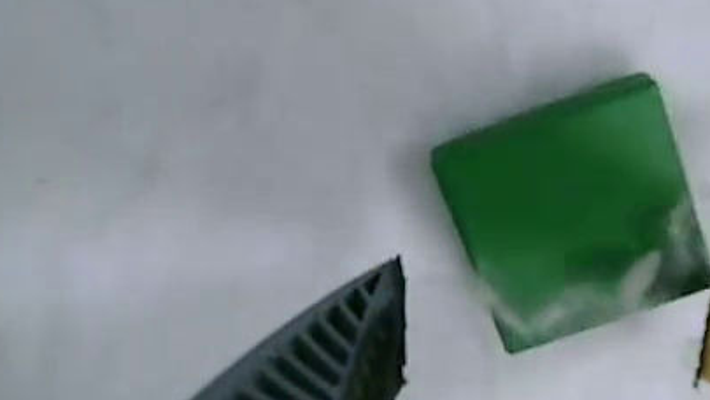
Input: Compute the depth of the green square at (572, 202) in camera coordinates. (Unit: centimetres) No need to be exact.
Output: 12
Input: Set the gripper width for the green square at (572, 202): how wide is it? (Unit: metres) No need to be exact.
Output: 0.04
